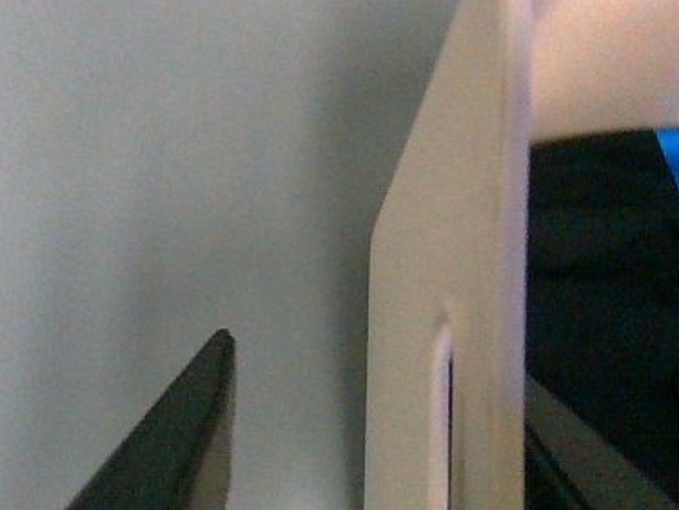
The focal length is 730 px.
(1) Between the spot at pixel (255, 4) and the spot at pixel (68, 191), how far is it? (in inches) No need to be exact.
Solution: About 5 in.
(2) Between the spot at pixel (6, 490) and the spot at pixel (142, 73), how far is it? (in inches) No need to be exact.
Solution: About 7 in.
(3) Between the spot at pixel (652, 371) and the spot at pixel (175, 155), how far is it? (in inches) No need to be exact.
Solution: About 8 in.
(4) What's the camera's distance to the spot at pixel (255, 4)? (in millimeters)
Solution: About 325 mm.
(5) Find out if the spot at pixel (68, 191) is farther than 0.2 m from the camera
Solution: Yes.
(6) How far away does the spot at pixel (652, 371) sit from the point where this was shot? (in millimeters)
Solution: About 261 mm.
